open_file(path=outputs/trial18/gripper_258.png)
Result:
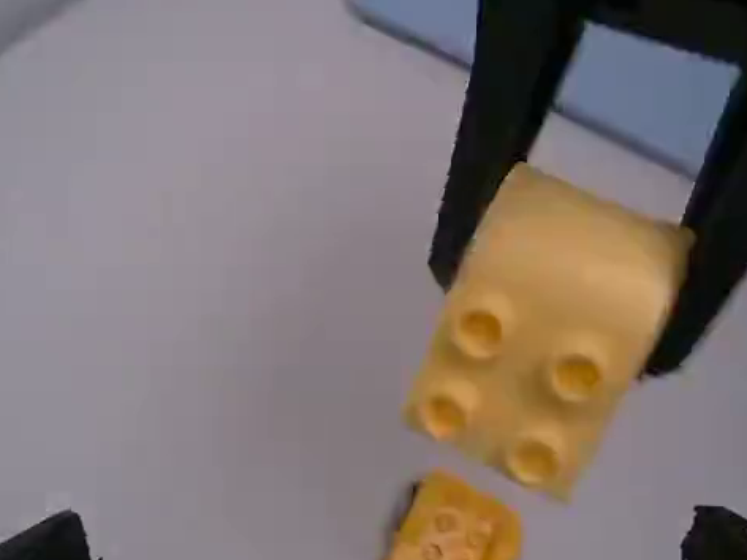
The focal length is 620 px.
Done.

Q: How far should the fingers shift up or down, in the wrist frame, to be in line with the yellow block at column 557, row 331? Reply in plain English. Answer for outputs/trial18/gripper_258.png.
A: Roughly 3.0 centimetres up.
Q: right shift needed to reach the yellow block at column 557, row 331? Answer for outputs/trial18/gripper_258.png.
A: yes
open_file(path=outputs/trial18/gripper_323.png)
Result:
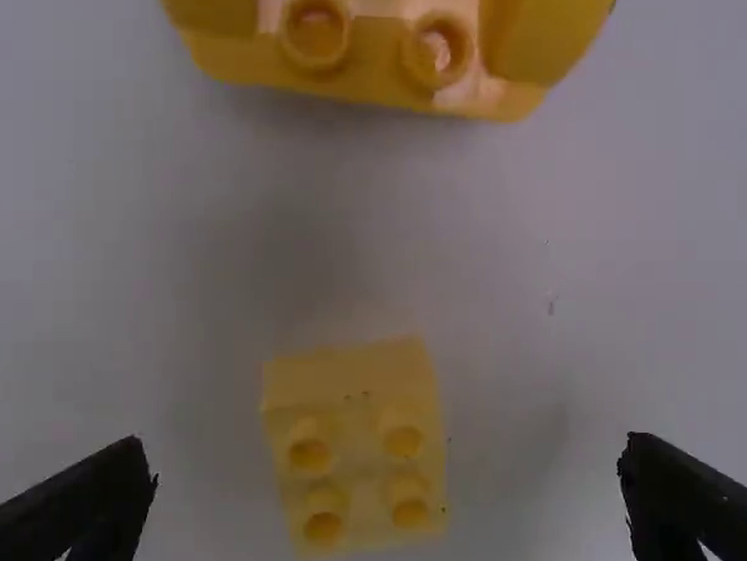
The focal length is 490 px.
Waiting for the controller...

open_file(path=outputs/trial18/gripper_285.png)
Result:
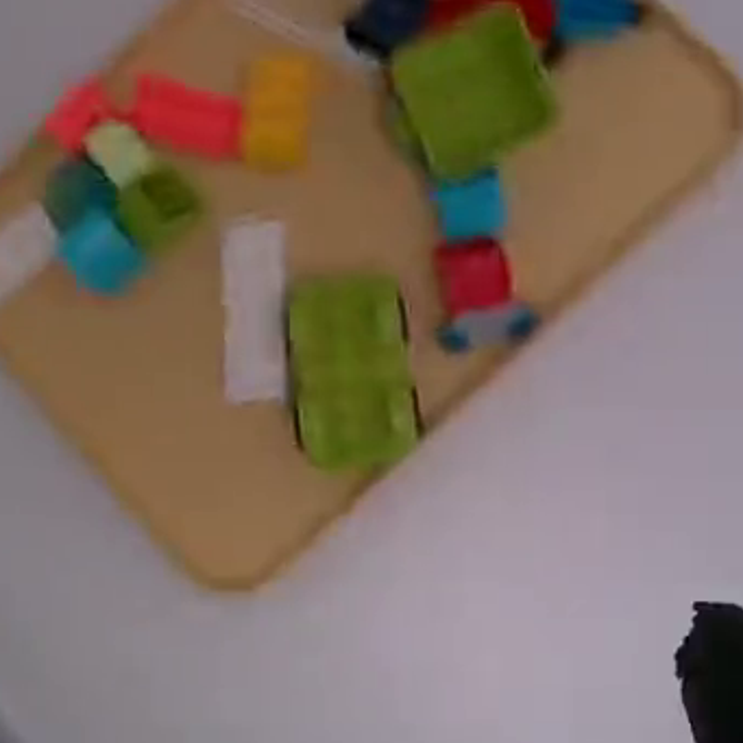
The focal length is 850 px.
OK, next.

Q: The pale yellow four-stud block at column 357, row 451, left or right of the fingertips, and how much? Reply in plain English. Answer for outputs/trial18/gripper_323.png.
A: 0.5 centimetres to the left or so.
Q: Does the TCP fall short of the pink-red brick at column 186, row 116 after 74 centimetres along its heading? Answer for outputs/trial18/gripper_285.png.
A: no
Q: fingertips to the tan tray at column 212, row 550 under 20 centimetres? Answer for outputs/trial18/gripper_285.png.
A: no
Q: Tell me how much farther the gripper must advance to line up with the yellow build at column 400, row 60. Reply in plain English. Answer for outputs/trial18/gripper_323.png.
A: 0.7 centimetres in the pointing direction.
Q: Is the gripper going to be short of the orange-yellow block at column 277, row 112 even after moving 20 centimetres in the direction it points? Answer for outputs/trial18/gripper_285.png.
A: yes
